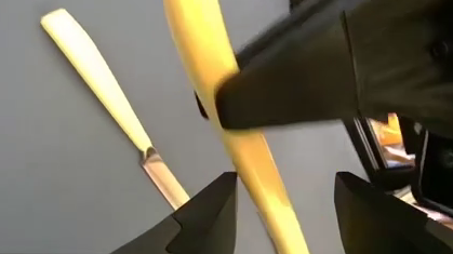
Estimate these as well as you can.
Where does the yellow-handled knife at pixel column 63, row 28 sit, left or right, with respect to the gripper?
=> left
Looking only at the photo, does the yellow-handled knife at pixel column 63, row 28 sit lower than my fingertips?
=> no
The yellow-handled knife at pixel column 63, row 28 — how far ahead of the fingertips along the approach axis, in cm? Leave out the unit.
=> 14
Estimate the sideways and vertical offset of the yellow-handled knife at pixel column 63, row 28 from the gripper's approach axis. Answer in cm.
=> left 13; up 4
